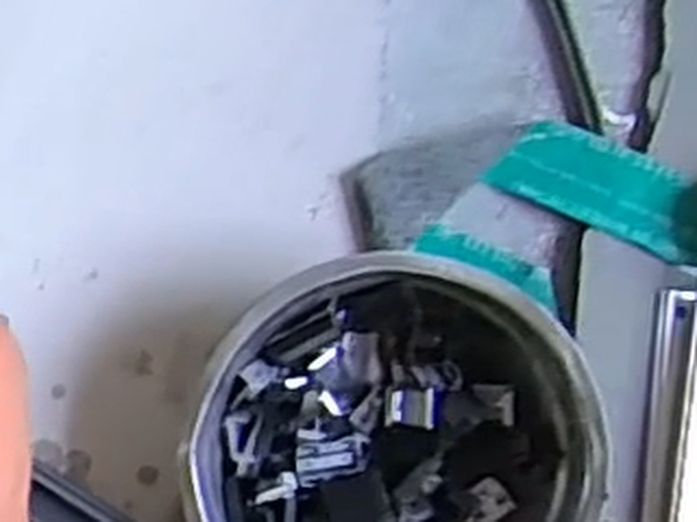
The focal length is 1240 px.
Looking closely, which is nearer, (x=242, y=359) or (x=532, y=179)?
(x=242, y=359)

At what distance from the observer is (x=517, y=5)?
612mm

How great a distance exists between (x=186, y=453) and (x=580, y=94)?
0.254 m

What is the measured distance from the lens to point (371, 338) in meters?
0.576

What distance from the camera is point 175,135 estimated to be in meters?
0.580

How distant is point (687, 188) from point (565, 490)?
15.9 cm

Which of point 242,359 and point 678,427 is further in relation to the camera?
point 678,427

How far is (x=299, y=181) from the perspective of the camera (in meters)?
0.590

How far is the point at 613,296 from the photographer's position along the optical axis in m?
0.616

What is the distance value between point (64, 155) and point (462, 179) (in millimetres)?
185

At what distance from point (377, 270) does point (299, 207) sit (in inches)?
2.61

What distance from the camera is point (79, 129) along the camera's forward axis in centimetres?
56.8

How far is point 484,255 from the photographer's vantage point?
0.603 metres

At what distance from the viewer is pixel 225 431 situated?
556 millimetres

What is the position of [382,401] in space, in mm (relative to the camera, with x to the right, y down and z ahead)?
(15, 65, 577)

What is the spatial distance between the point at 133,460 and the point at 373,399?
11.7 centimetres

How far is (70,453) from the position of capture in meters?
0.568

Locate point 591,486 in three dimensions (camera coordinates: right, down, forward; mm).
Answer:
(107, 100, 556)

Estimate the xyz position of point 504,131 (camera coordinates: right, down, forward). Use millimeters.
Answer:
(73, -61, 600)

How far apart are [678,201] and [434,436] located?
165 millimetres
